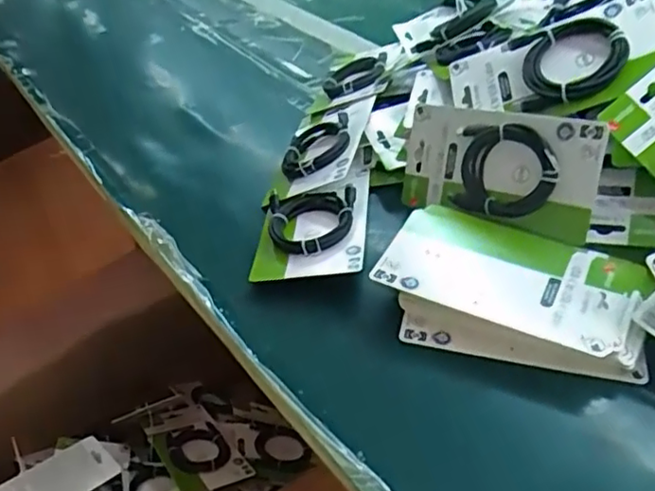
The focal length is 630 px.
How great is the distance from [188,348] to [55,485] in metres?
0.227

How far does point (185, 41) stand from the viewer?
101.2 centimetres

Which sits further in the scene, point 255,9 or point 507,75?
point 255,9

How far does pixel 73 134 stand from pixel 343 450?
550 mm

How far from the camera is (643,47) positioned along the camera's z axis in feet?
1.825

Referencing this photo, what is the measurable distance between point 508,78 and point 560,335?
264 mm

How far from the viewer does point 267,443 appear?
35.03 inches

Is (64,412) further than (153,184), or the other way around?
(64,412)

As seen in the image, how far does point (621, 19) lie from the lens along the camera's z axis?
0.569 meters

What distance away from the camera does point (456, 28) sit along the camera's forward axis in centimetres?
69.6

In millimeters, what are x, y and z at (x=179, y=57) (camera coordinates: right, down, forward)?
(-239, -303, 1002)

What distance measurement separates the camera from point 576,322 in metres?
0.471

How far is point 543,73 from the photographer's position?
0.585 metres

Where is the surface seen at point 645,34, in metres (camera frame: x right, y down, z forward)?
(0.272, -0.181, 0.559)

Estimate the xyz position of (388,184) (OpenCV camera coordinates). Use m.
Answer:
(0.064, -0.065, 0.666)

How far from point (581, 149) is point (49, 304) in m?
1.395

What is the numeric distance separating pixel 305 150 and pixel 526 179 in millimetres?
247

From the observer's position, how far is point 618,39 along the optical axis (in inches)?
21.39

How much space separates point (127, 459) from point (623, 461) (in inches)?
25.49

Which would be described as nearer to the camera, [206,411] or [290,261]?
[290,261]

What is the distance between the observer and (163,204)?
66.5 cm

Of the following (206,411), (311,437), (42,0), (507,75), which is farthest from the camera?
(42,0)

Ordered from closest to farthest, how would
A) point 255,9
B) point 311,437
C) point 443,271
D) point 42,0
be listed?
1. point 311,437
2. point 443,271
3. point 255,9
4. point 42,0
